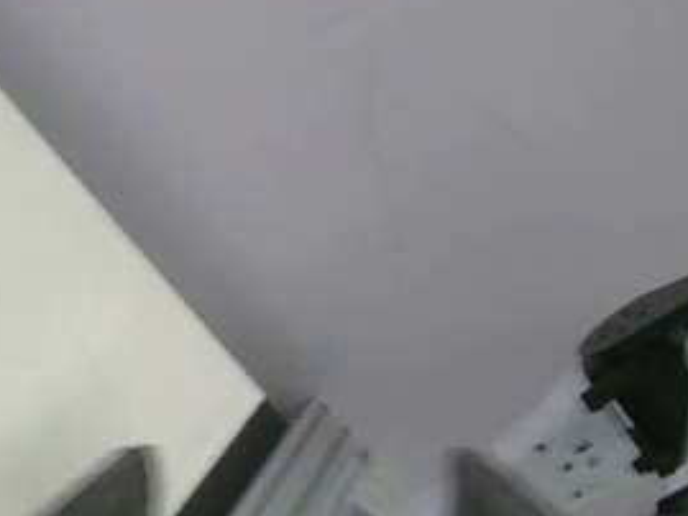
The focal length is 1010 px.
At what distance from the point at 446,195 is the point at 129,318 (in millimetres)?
279

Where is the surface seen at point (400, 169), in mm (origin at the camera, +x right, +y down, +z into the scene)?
(46, -71, 837)

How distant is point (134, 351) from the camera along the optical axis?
80.3cm

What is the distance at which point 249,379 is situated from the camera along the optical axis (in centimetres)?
89.4

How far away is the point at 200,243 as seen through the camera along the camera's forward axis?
0.918 meters

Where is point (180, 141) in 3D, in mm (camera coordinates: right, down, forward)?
(-144, -100, 887)

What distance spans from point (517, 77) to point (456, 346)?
237mm

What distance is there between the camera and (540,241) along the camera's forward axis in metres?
0.824

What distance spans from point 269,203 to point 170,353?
0.158 meters

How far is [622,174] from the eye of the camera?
0.786 meters

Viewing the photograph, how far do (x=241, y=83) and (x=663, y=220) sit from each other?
1.174 feet

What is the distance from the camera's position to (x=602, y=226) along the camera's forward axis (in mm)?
804

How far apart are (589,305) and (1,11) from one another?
1.857 feet

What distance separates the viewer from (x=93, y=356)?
764 millimetres

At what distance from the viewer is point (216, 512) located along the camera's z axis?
0.769 m

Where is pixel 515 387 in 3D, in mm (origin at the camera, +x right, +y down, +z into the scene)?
(149, 114, 877)

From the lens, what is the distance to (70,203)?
846 millimetres
